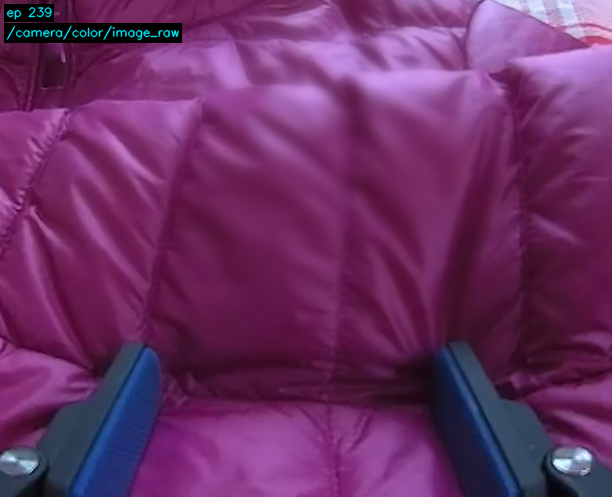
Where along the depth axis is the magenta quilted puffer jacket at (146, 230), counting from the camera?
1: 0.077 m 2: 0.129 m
2
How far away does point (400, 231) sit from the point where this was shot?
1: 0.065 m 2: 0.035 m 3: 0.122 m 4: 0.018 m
3
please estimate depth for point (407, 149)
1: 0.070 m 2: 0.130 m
2
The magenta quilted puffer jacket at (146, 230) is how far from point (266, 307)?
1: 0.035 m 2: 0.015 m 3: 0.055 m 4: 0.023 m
1
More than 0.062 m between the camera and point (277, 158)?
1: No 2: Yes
2
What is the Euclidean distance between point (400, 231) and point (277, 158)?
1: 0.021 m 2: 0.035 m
2
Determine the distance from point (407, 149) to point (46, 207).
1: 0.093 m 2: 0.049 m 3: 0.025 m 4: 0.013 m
1
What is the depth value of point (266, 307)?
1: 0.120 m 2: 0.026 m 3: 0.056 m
1
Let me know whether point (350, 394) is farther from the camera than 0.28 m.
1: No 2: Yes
1
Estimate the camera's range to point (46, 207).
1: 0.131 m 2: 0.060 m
1
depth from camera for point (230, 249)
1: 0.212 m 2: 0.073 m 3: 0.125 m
3
